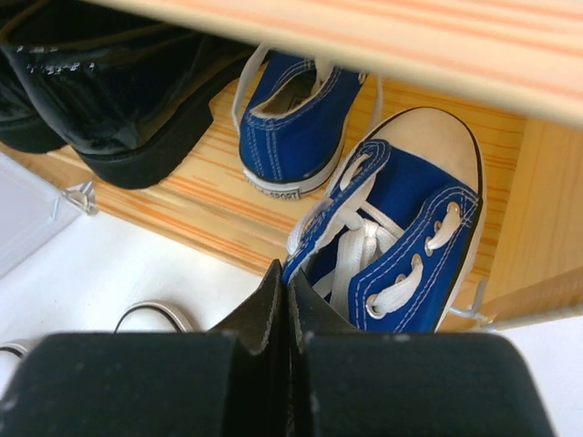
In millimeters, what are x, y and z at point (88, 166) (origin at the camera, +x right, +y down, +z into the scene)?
(-139, -37, 243)

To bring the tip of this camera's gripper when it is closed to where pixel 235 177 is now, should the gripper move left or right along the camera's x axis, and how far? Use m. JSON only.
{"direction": "left", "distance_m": 0.037}

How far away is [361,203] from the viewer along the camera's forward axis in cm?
15.3

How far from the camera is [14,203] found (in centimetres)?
35.4

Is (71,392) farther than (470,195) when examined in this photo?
No

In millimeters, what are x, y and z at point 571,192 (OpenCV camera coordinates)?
(119, -11, 149)

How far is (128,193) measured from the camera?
0.415 m

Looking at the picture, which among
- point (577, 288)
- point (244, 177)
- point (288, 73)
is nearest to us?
point (577, 288)

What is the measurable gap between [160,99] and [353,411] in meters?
0.230

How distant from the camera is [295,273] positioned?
12.6 cm

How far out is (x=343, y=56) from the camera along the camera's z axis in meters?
0.068

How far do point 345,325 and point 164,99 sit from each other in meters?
0.199

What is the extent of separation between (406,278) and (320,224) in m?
0.042

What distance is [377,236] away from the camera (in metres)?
0.150

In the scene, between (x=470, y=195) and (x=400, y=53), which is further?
(x=470, y=195)

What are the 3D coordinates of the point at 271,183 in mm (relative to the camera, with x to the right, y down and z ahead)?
(-11, -23, 225)

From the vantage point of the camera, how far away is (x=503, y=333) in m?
0.341

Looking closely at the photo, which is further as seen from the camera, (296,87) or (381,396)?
(296,87)

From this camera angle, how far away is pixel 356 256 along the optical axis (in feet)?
0.474

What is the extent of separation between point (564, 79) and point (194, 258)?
1.220 feet

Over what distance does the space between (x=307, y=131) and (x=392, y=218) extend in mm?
71

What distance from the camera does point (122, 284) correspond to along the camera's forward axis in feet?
1.275

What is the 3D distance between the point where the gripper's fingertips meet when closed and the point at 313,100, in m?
0.094

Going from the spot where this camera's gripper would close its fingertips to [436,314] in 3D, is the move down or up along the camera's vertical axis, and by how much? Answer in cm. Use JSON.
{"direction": "down", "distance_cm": 1.8}

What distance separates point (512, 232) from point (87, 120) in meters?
0.253

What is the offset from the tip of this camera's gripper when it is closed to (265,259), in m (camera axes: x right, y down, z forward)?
(-0.023, 0.020, 0.221)

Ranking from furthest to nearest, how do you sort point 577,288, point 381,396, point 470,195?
point 470,195 → point 577,288 → point 381,396
